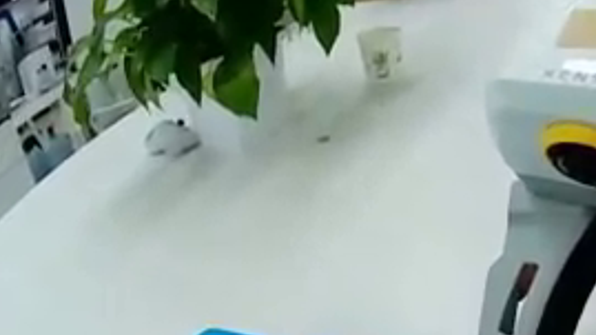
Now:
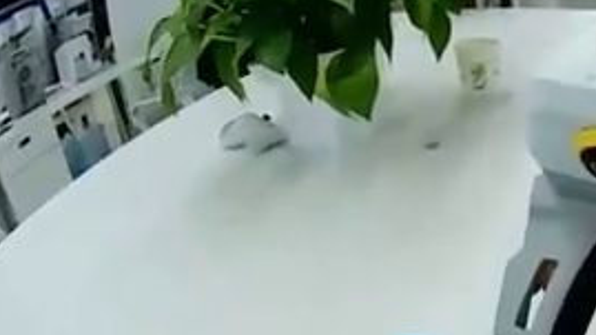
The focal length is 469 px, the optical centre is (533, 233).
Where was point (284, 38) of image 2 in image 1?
[170, 50]
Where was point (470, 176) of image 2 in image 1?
[350, 167]
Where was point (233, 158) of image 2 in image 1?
[156, 164]
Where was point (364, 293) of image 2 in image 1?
[229, 288]
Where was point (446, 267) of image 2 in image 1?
[302, 259]
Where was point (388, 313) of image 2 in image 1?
[243, 307]
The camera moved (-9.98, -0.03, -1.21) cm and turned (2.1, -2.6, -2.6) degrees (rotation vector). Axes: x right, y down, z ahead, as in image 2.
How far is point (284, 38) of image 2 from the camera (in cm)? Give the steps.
Same point in image 1: (170, 50)
Lens distortion: too large to triangulate
Estimated depth ≈ 36.9 cm
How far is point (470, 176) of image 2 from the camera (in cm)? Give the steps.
Same point in image 1: (350, 167)
Lens distortion: too large to triangulate
Estimated depth ≈ 47.3 cm
